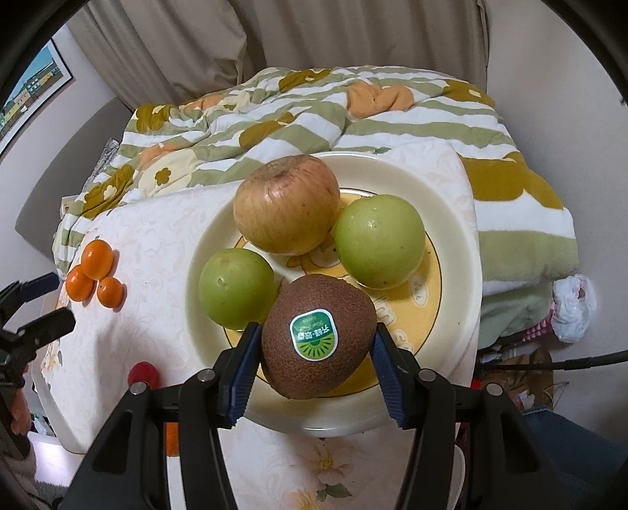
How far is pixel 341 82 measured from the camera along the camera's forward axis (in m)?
0.691

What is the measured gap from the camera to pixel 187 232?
236 millimetres

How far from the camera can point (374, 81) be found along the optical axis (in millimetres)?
660

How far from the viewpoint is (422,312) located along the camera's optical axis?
13.8cm

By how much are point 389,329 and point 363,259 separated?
49mm

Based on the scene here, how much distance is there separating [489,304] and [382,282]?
340mm

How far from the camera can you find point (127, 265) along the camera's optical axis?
0.245 metres

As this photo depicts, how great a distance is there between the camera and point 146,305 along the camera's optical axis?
205mm

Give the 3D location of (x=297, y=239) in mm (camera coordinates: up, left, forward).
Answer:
(17, 10, 142)

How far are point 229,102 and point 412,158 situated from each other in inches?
37.51

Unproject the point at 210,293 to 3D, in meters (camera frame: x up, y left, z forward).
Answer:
(-0.015, 0.062, 0.135)

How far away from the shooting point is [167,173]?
646 millimetres

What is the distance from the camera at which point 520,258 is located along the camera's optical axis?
0.822 feet

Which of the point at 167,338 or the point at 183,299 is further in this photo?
the point at 167,338

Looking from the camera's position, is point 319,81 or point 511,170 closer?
point 511,170

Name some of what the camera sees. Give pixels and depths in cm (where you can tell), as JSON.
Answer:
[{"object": "cream plate", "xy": [437, 215], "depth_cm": 14.6}, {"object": "white plastic bag", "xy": [571, 310]}, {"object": "brown kiwi", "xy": [318, 337], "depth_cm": 9.2}, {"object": "reddish-yellow apple", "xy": [286, 204], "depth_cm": 12.8}]

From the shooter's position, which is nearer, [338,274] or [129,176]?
[338,274]

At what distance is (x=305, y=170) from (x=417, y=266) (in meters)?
0.083
